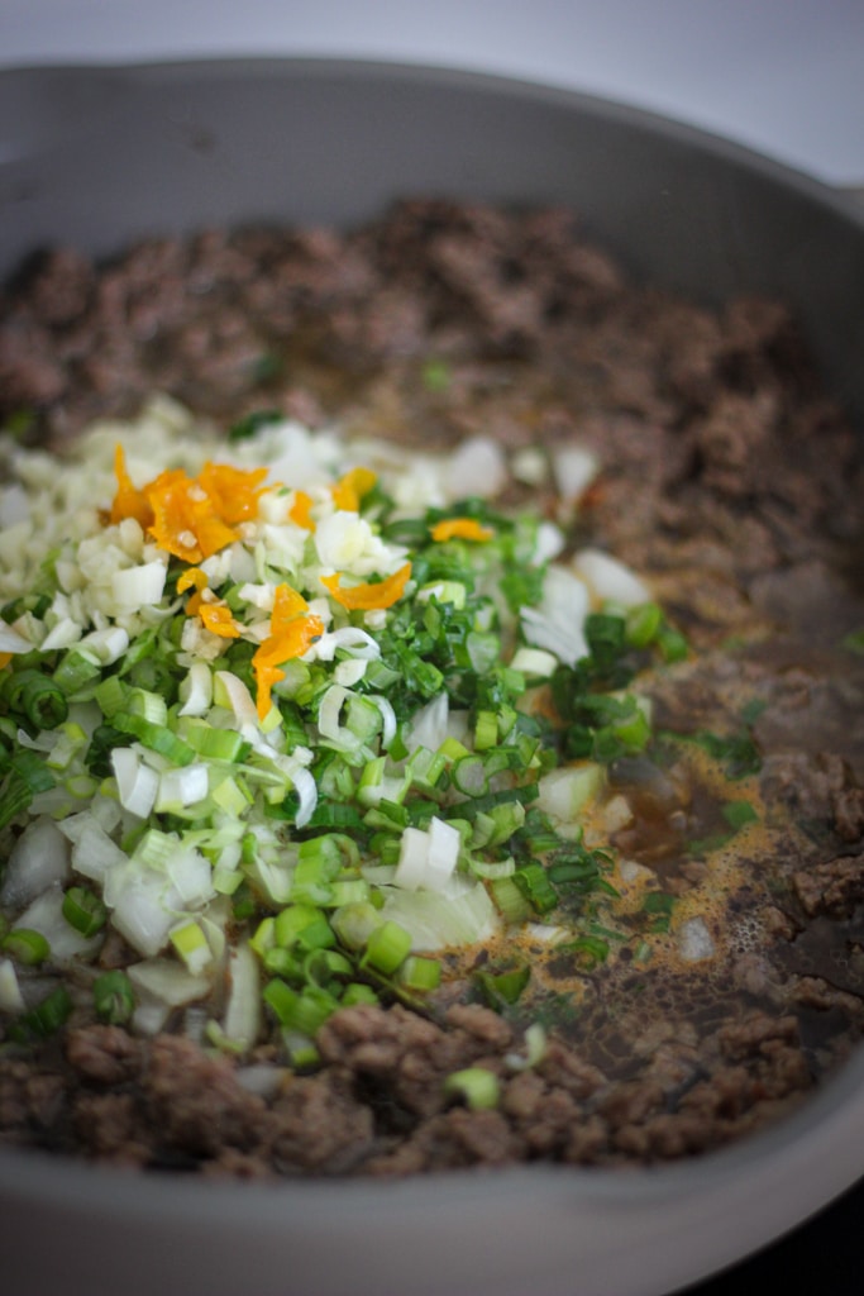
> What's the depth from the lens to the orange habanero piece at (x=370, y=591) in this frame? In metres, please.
0.325
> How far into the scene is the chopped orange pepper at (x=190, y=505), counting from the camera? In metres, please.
0.326
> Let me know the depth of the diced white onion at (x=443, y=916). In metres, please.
0.311
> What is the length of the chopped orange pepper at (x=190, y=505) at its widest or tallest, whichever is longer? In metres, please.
0.027
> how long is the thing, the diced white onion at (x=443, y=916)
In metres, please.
0.021
